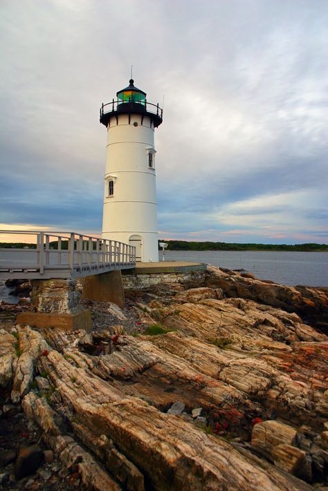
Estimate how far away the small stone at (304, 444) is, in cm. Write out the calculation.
Edges: (298, 434), (309, 452)
Physical size ≈ 35.2 cm
Size in the image = √((309 - 298)² + (452 - 434)²) = 21 px
Focal length ≈ 360 px
Depth = focal length · physical size / size in the image = 360 · 35.2 / 21 = 603.4 cm
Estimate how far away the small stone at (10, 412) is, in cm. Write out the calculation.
Edges: (0, 411), (18, 411)
Physical size ≈ 35.9 cm
Size in the image = 18 - 0 = 18 px
Depth = focal length · physical size / size in the image = 360 · 35.9 / 18 = 718.0 cm
